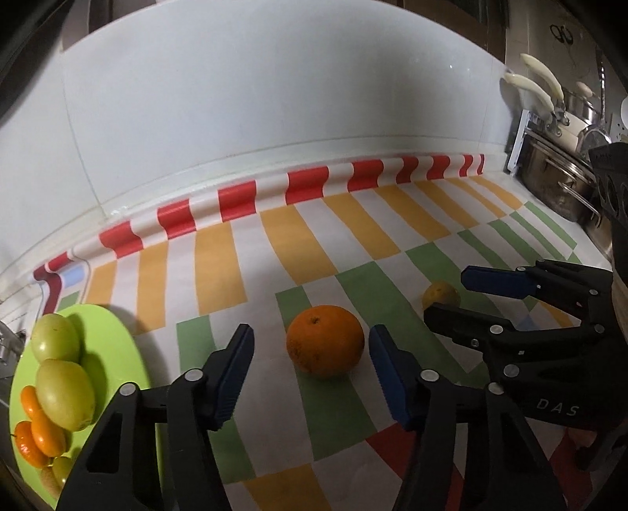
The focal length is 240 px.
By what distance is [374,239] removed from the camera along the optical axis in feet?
0.705

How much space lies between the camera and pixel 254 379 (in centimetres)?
12.9

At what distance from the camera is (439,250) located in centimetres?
20.5

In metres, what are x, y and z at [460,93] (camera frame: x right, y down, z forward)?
(0.230, -0.267, 0.245)

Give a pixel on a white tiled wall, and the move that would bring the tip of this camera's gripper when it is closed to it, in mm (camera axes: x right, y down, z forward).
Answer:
(275, 98), offset (-35, -198, 61)

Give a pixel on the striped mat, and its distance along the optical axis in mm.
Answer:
(251, 252), 206 mm

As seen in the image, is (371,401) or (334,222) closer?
(371,401)

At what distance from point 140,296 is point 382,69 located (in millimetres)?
342

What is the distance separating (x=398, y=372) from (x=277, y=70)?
250 millimetres

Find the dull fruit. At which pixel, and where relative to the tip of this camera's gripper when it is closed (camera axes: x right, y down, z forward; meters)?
(440, 295), offset (0.086, -0.016, 0.012)

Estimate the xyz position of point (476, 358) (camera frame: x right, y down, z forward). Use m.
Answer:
(0.114, 0.063, 0.129)

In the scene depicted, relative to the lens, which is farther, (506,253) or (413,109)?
(413,109)

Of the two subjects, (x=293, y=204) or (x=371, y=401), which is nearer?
(x=371, y=401)

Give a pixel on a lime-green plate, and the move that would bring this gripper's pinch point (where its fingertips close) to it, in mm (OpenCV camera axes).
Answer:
(118, 354), offset (-130, 24, -14)

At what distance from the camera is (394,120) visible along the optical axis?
0.827ft

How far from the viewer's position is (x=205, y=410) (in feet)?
0.203

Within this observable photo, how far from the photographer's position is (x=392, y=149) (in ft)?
0.899

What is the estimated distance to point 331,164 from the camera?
0.241 meters

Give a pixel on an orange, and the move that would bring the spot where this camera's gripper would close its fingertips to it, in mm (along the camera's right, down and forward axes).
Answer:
[325, 341], offset (7, 1, -17)

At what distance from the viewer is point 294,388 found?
12.6 cm

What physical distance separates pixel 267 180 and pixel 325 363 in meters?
0.180

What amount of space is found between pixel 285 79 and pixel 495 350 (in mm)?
261
